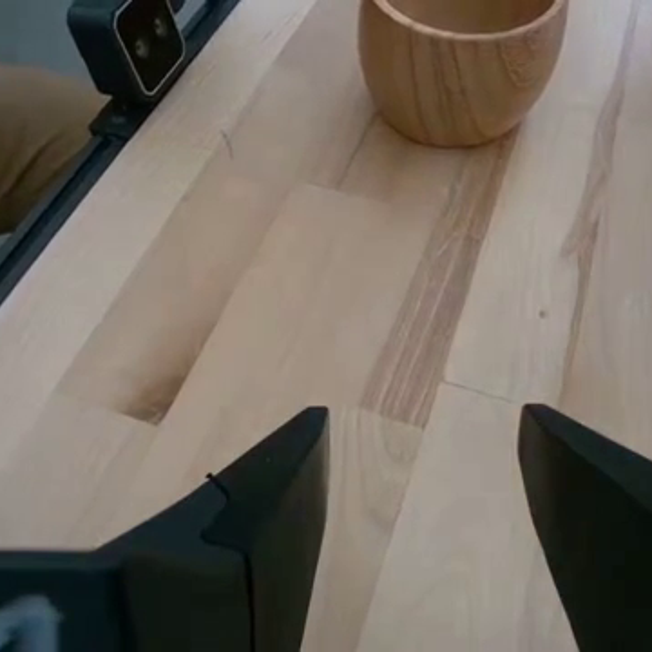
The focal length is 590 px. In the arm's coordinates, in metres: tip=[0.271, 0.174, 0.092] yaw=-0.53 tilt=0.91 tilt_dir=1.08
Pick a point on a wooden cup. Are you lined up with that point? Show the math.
Wooden cup: pixel (459, 55)
Going straight down, the gripper lands at: (410, 544)
Error right in the picture ~ 0.023 m
Error up in the picture ~ 0.179 m
Picture right, in the arm's axes = (cos(yaw), sin(yaw)) = (cos(-0.53), sin(-0.53)) = (0.863, -0.506)
Picture up, in the arm's axes = (-sin(yaw), cos(yaw)) = (0.506, 0.863)
Move = error right * picture right + error up * picture up = 0.023 * (0.863, -0.506) + 0.179 * (0.506, 0.863) = (0.110, 0.143) m
New position = tip + move = (0.271, 0.174) + (0.110, 0.143) = (0.381, 0.317) m
Length of the move = sqrt(0.110**2 + 0.143**2) = 0.180 m
Lined up (within 0.02 m)? 0.180 >= 0.02, so no
